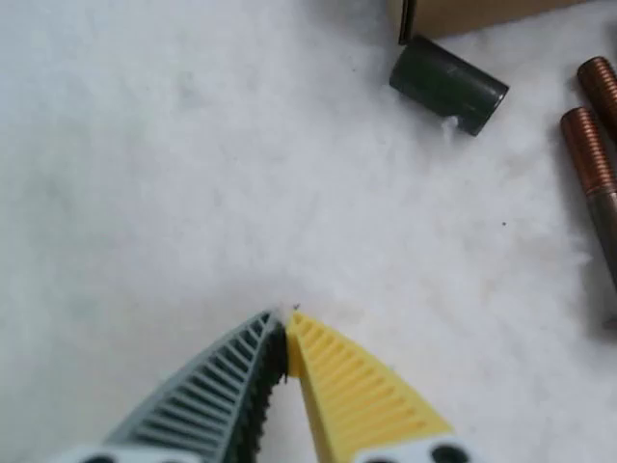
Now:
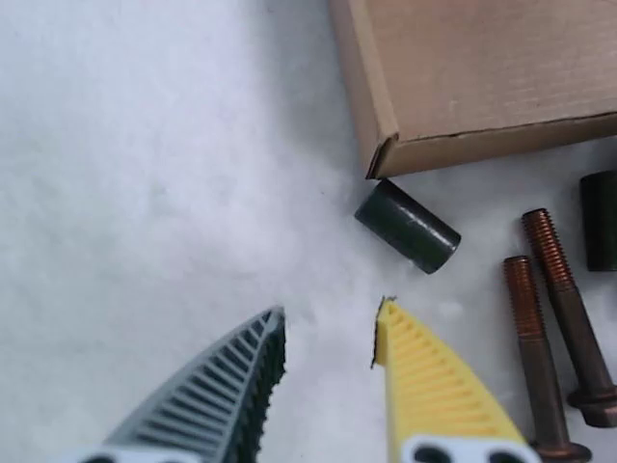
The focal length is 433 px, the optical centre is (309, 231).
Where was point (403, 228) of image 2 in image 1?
[442, 81]
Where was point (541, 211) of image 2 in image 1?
[597, 60]
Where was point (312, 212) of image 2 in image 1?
[344, 90]
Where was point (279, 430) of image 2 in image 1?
[318, 313]
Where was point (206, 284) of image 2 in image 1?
[237, 170]
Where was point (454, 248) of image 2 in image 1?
[501, 96]
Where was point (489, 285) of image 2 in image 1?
[546, 147]
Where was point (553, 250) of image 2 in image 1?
[615, 97]
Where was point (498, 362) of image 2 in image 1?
[563, 228]
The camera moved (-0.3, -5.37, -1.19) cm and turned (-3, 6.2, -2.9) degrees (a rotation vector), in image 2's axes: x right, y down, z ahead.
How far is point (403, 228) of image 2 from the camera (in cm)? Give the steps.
In image 1: (442, 81)
Lens distortion: small
Without the rotation = (442, 81) rotated by (3, -6.2, 2.9) degrees = (402, 65)
Disparity in y = 65 - 228 = -163 px
Pixels from centre = 65 - 231 = -166 px
Depth = (focal length × move down - pixels from centre × move ahead) / disparity = (433 × (-5.37) - (-166) × (-1.19)) / (-163) = (-2325.21 - 197.54) / (-163) = -2522.75 / (-163) = 15.5 cm
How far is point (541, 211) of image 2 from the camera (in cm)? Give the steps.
In image 1: (597, 60)
Lens distortion: small
Without the rotation = (597, 60) rotated by (3, -6.2, 2.9) degrees = (547, 58)
Disparity in y = 58 - 211 = -153 px
Pixels from centre = 58 - 231 = -173 px
Depth = (focal length × move down - pixels from centre × move ahead) / disparity = (433 × (-5.37) - (-173) × (-1.19)) / (-153) = (-2325.21 - 205.87) / (-153) = -2531.08 / (-153) = 16.5 cm
